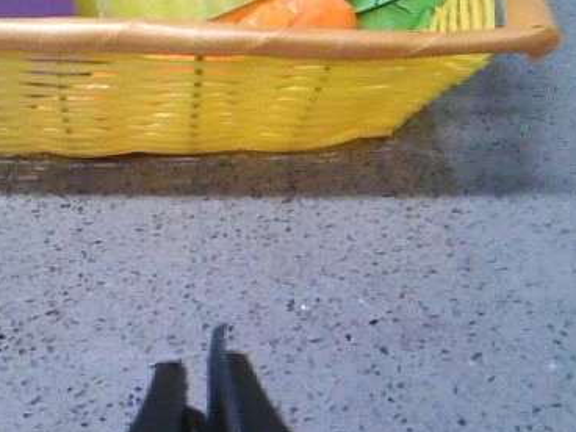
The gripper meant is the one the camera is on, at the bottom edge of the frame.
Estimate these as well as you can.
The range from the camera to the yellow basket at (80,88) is 0.268 metres.
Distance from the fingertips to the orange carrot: 0.233 metres.
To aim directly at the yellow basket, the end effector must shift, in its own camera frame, up.
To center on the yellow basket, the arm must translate left.
